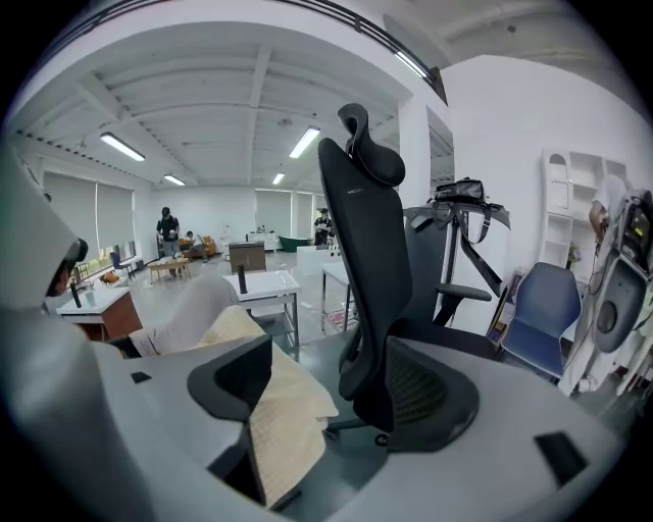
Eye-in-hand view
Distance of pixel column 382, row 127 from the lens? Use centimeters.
Looks like 193.7 centimeters.
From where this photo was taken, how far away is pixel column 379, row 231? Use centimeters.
About 33.7 centimeters from the camera.
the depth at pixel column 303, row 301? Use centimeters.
Close to 242.4 centimeters.
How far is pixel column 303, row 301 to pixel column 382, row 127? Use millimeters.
Close to 3112 millimeters.
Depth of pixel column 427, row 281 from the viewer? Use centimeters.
Depth: 80.4 centimeters.
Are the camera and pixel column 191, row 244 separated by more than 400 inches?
No
